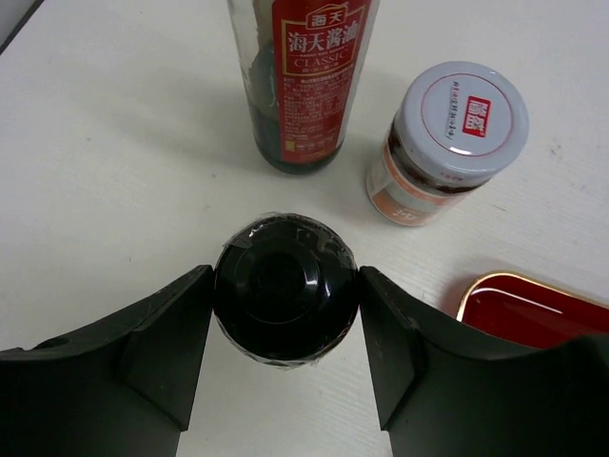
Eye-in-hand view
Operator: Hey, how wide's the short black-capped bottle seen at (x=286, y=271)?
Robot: Around 51 millimetres, I'd say.
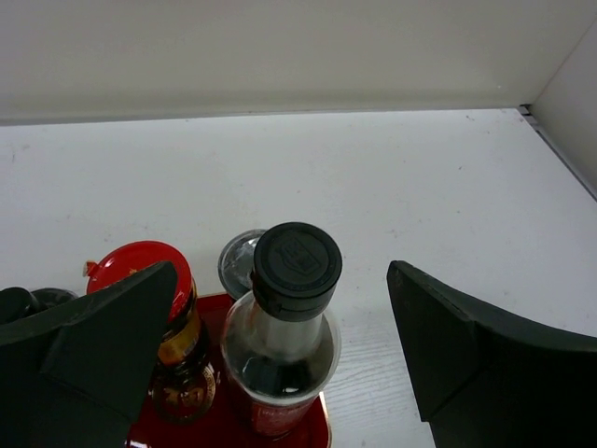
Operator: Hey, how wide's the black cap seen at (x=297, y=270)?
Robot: Around 30 millimetres, I'd say.
